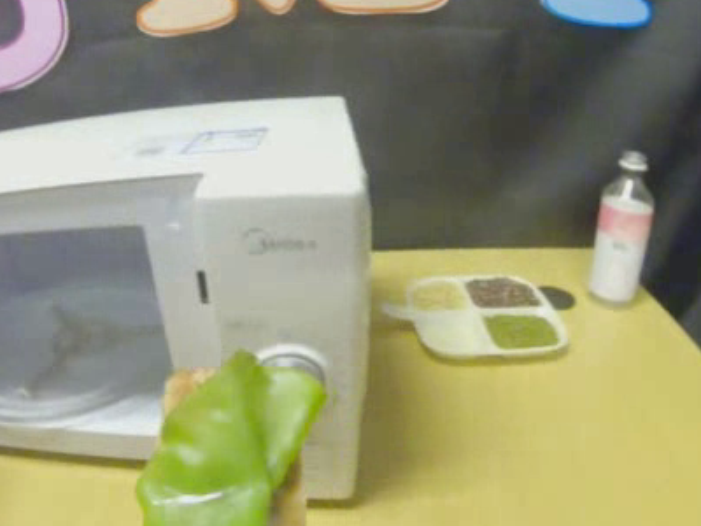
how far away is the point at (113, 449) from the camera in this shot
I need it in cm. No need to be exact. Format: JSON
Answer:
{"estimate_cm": 38}
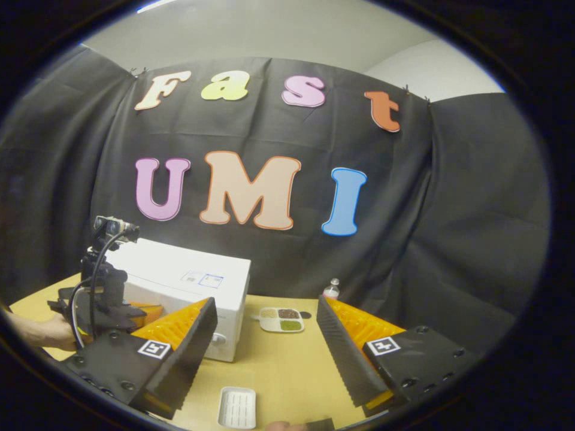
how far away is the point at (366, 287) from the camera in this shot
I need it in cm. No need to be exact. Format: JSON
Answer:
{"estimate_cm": 88}
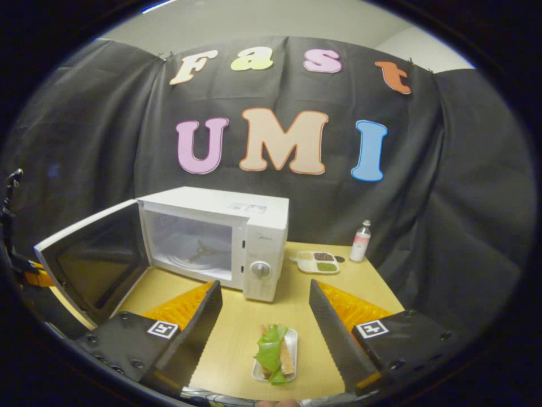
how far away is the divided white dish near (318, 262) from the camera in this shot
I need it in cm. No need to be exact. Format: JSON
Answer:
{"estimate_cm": 67}
